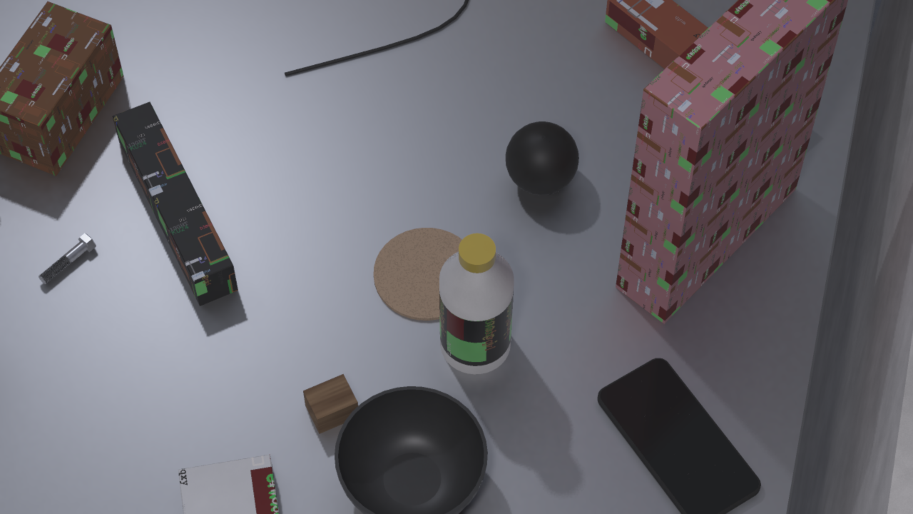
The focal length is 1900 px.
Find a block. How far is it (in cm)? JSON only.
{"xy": [330, 402], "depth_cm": 159.7}
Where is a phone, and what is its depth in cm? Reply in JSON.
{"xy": [678, 440], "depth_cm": 160.0}
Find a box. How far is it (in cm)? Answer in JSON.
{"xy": [55, 86], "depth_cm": 170.4}
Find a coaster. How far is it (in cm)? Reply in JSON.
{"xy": [414, 271], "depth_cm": 169.2}
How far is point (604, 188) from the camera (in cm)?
174.3
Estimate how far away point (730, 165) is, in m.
1.533
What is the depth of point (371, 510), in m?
1.553
